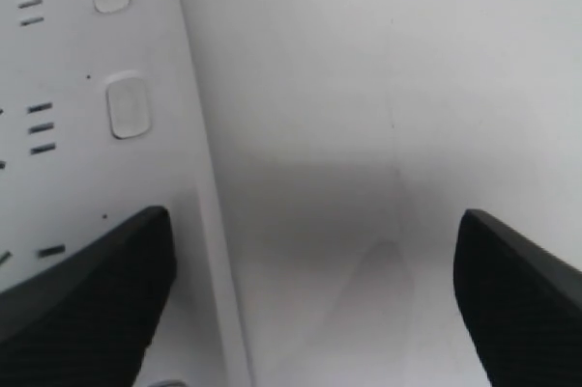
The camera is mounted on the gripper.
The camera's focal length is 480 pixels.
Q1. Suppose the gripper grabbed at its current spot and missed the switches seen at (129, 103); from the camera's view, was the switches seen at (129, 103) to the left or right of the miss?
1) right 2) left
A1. 2

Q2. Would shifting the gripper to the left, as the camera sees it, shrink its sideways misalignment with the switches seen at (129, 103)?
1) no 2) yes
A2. 2

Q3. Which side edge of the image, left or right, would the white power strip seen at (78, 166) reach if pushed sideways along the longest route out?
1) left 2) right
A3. 2

